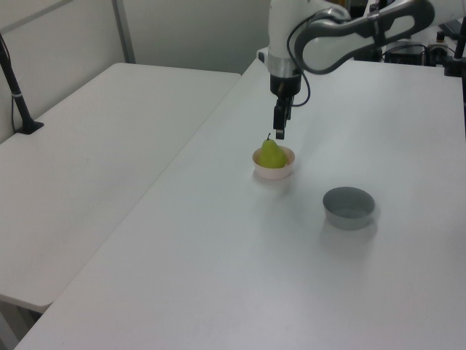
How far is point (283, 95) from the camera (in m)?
1.051
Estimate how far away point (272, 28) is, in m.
0.957
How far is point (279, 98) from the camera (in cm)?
105.8
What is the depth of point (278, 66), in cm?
100.2
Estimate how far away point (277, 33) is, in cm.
95.4
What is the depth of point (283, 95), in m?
1.050
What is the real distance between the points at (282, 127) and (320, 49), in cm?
25.0
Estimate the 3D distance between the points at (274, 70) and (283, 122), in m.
0.125
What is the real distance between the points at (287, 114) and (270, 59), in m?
0.144
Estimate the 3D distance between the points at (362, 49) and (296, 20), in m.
0.163
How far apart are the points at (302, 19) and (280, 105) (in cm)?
20.3
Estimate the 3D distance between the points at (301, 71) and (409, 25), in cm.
26.6
